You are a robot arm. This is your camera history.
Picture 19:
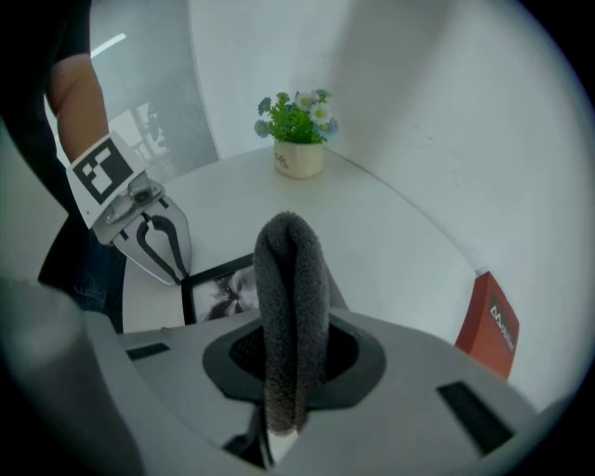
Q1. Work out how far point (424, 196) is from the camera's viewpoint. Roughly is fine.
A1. 0.24 m

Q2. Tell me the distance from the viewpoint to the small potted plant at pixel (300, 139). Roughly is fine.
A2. 0.26 m

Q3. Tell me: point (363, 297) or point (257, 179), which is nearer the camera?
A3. point (363, 297)

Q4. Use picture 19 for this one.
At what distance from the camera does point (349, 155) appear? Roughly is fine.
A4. 0.37 m

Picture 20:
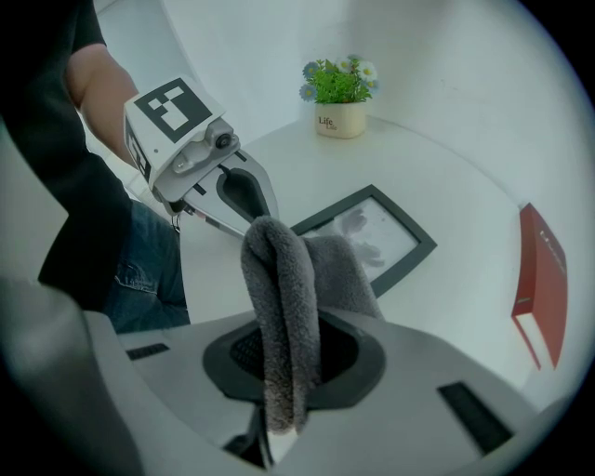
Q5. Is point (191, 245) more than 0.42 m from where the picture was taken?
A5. no

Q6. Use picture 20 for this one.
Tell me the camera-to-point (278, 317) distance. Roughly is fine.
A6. 0.07 m

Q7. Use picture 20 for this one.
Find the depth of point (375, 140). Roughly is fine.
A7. 0.25 m

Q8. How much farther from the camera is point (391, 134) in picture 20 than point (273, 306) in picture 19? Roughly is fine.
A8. 0.19 m

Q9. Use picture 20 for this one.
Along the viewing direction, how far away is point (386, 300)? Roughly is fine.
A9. 0.12 m

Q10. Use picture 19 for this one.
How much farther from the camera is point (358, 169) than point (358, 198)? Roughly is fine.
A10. 0.07 m

